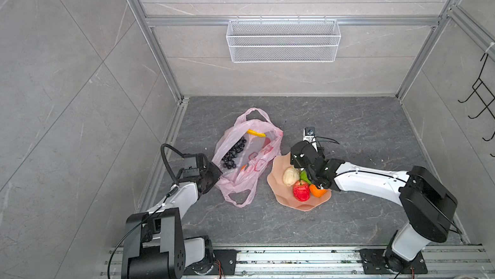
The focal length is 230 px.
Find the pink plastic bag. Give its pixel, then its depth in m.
(247, 146), 1.036 m
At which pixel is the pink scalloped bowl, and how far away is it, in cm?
(284, 193), 87.4 cm
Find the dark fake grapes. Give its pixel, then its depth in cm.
(229, 160), 96.1 cm
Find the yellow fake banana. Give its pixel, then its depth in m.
(263, 134), 1.048 m
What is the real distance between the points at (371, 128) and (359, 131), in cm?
6.1
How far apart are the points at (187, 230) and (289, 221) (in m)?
0.363
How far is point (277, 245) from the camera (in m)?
0.801
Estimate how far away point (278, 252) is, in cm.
78.0
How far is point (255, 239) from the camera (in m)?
0.796
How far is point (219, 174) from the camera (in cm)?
83.2
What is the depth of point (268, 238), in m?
0.798
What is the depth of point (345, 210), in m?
0.860
